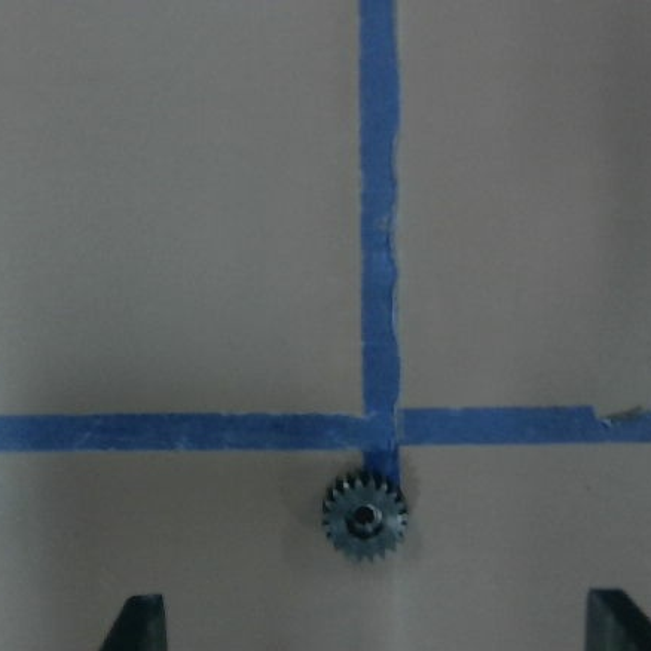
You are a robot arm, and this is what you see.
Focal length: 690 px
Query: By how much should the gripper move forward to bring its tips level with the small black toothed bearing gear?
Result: Around 18 millimetres.
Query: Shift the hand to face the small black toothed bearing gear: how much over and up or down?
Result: Left by 0 millimetres, up by 18 millimetres.
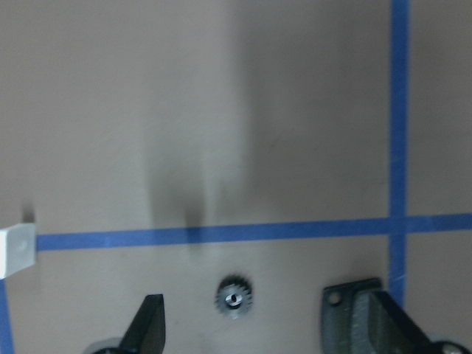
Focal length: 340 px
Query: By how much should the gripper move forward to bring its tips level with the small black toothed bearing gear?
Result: Around 47 millimetres.
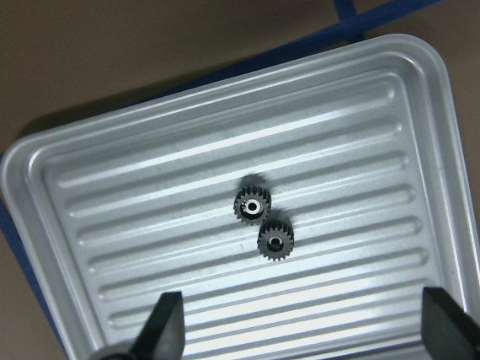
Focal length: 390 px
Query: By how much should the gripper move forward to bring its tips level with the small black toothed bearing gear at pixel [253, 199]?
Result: Around 63 millimetres.
